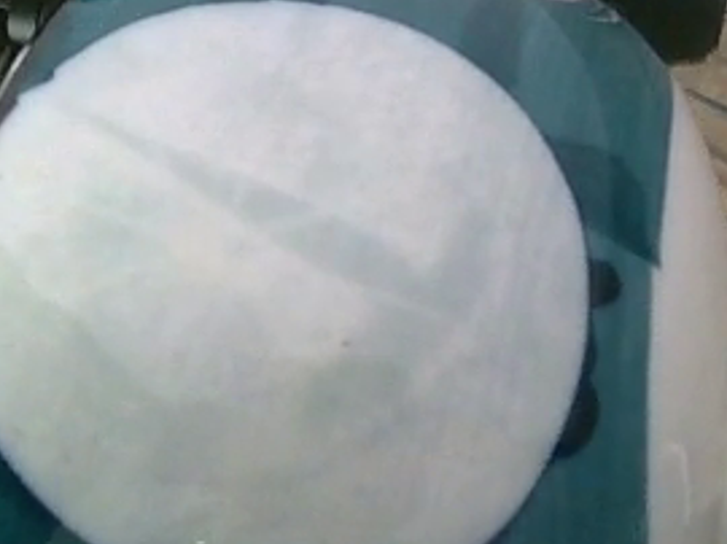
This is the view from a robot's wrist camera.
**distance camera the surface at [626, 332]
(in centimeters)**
around 7.1 cm

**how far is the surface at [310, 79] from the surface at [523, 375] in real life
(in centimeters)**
around 2.5 cm

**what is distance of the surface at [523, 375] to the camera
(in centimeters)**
around 6.8 cm

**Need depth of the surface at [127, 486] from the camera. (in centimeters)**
around 6.5 cm

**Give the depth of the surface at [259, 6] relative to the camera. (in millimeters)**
around 77 mm

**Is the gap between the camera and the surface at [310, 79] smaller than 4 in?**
yes

